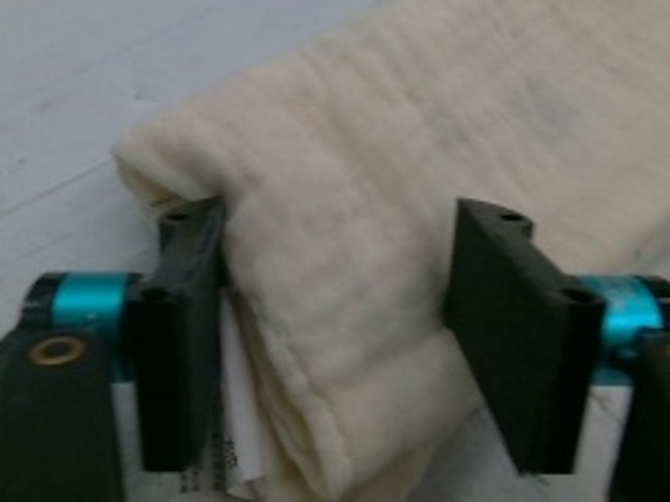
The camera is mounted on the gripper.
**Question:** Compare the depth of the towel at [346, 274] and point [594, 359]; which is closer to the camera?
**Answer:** point [594, 359]

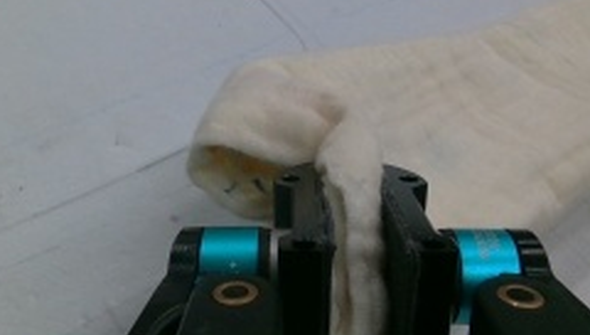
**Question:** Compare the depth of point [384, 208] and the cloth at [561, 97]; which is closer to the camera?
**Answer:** point [384, 208]

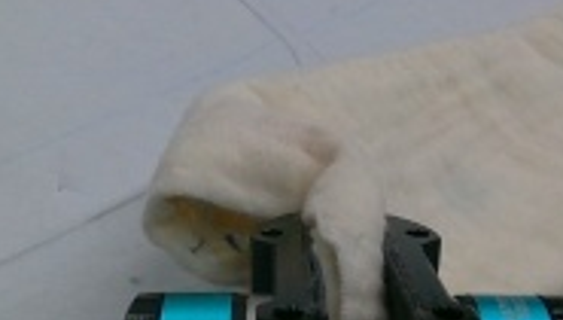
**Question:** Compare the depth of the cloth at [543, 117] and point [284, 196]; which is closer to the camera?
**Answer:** point [284, 196]

